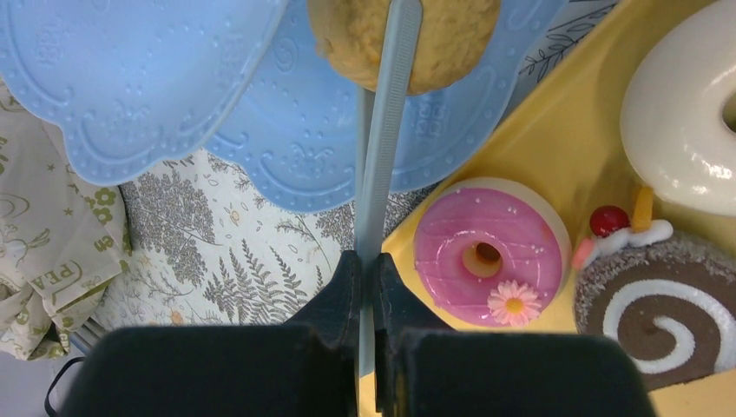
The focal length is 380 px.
Find the distance between the spot at (x=705, y=40) and the camera. Report lengths in inches.
4.4 inches

Find the distance between the spot at (x=292, y=298) and the camera. Report lengths in inches.
10.9 inches

Find the distance between the spot at (x=474, y=268) and the camera. Report lengths in inches.
6.7 inches

